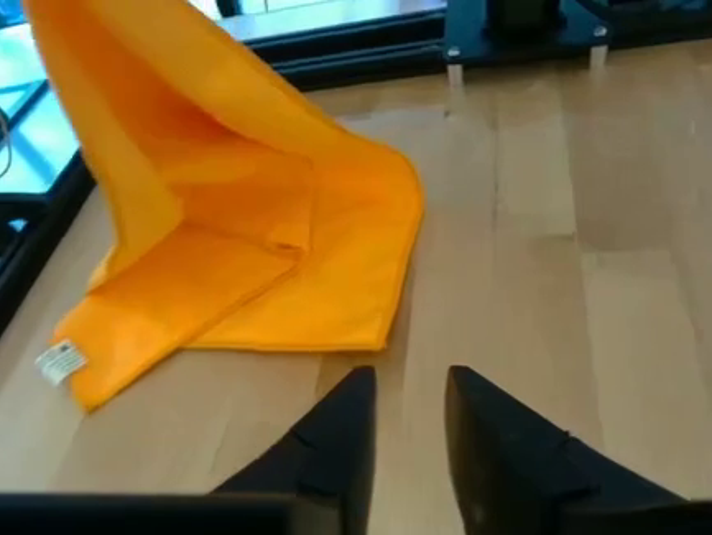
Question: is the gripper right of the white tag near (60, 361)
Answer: yes

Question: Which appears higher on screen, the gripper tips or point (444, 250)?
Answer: Point (444, 250).

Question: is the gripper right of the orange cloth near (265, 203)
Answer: yes

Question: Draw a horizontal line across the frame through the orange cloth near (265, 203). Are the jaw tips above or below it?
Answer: Below.

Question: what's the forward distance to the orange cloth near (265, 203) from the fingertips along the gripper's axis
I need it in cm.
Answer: Approx. 26.8 cm.

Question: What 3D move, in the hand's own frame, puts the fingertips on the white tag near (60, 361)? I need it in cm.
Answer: Left 19.6 cm, down 8.8 cm, forward 19.1 cm.

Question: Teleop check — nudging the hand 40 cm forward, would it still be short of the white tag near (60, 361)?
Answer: no

